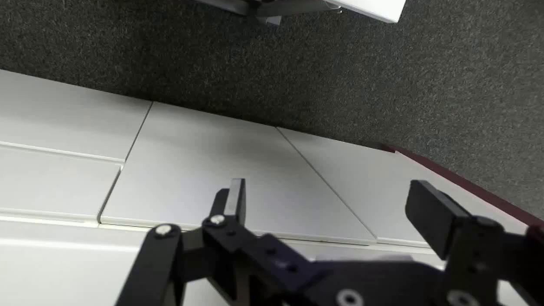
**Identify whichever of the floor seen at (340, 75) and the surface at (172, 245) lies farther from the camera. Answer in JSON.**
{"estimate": "floor seen at (340, 75)"}

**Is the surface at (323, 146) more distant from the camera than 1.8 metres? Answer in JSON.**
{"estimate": false}

